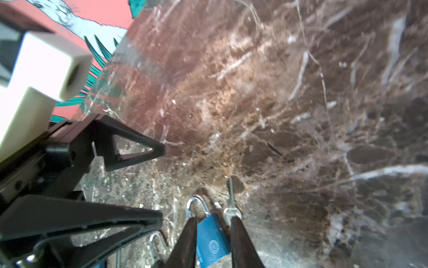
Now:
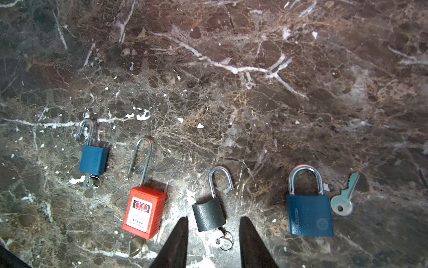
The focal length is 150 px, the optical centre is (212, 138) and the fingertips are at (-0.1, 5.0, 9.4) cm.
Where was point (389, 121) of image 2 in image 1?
[230, 121]
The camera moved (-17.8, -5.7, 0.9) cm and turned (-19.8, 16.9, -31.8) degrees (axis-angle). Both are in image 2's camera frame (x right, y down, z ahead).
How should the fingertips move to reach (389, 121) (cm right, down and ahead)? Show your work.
Same point in image 1: (230, 121)
Lens distortion: small
With the camera's turn undone = (230, 121) rotated by (19.8, -16.9, 31.8) degrees = (209, 68)
Shift in x = 209 - 389 = -180 px
Pixels from centre = 209 - 212 = -3 px
Depth = (focal length * move right - pixels from centre * move ahead) / shift = (150 * (-17.8) - (-3) * 0.9) / (-180) = (-2670 - (-2.7)) / (-180) = -2667.3 / (-180) = 14.8 cm
Right of the camera = (x - centre x) * depth / focal length = (389 - 212) * 14.8 / 150 = 17.5 cm
Down from the camera = (y - centre y) * depth / focal length = (121 - 138) * 14.8 / 150 = -1.7 cm
From the fingertips = (right, down, depth) - fingertips = (17.5, -1.7, 14.8) - (-0.1, 5.0, 9.4) = (17.6, -6.7, 5.4) cm
Between the fingers? no
